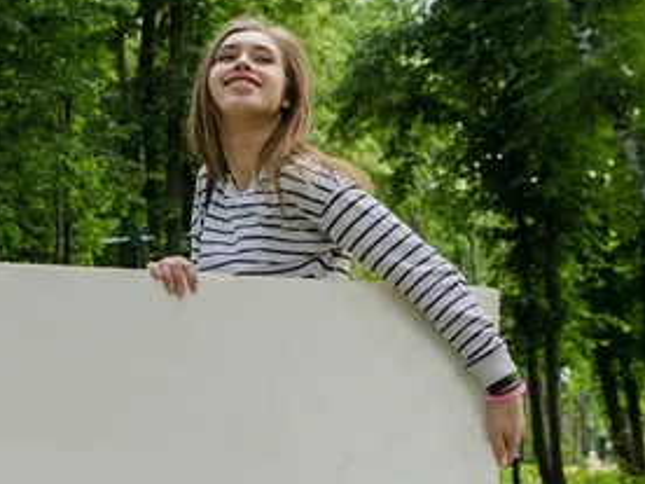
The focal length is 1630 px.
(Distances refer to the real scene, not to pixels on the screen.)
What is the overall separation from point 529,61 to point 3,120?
10101mm

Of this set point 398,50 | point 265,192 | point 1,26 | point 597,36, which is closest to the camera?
point 265,192

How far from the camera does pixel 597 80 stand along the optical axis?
22634mm

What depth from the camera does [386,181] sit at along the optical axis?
116 feet

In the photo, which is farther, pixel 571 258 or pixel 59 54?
pixel 571 258

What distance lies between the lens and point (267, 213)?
9.80ft

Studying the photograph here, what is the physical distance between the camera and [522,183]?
1274 inches

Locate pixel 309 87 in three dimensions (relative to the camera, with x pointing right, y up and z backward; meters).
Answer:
(-0.03, 0.30, -3.16)

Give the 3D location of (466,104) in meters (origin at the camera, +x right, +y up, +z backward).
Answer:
(2.73, 2.62, -31.58)

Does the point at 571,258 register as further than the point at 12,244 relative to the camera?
Yes

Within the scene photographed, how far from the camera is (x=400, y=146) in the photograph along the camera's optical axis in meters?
32.3

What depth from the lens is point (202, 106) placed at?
3.13m

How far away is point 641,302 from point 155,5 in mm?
19128

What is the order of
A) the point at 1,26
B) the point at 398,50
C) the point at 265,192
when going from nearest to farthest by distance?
1. the point at 265,192
2. the point at 1,26
3. the point at 398,50

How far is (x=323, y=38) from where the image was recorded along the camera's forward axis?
34586mm

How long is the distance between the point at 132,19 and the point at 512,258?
450 inches

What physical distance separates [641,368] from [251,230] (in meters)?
39.3

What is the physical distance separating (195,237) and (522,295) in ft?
101

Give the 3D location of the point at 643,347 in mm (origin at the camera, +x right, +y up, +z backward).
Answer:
(7901, -2607, -40843)

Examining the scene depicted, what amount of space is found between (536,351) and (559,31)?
10.8 meters

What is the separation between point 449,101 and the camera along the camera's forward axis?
3183cm

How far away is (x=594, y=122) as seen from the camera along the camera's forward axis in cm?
2420

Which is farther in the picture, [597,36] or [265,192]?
[597,36]
